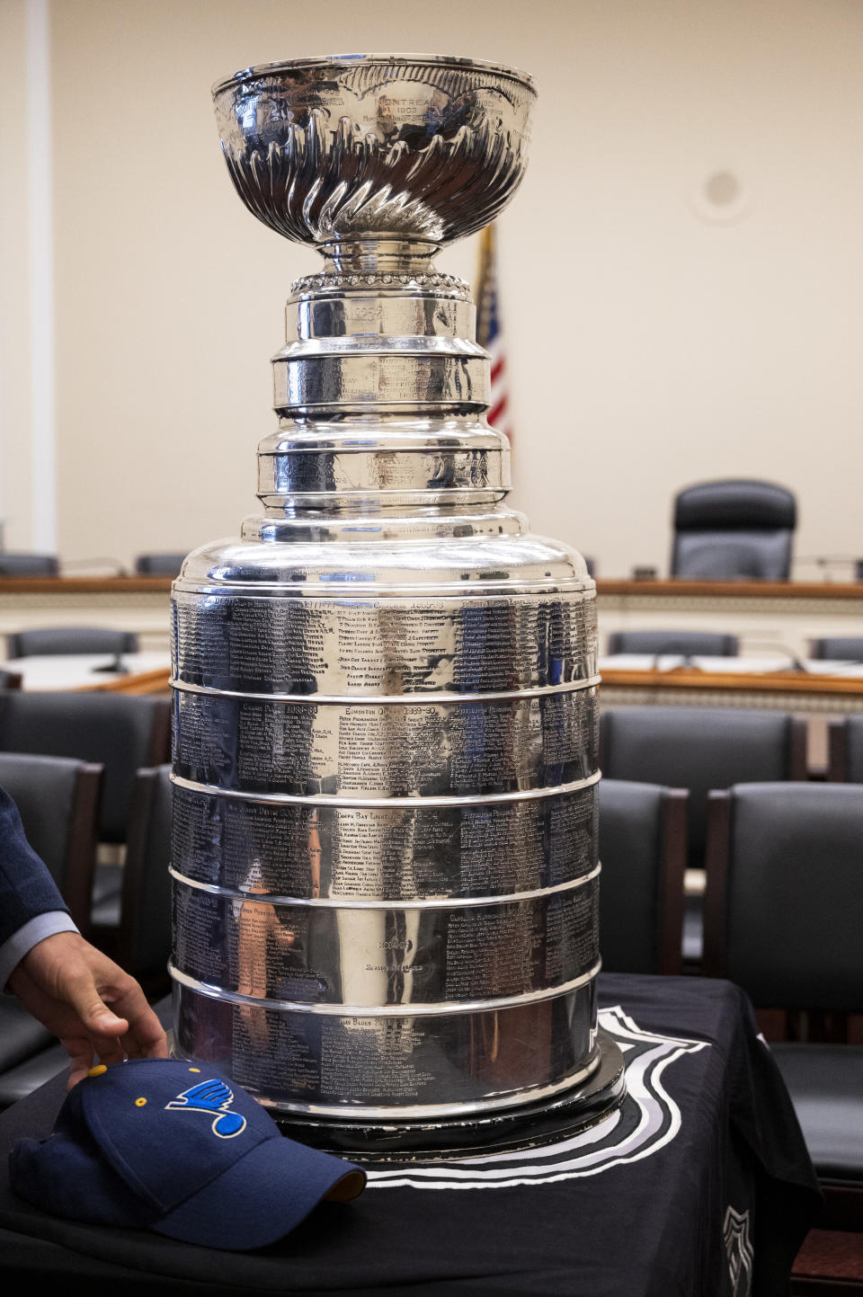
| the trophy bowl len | 0.9 ft |
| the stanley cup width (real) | 1.2 ft |
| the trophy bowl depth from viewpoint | 5.9 ft |
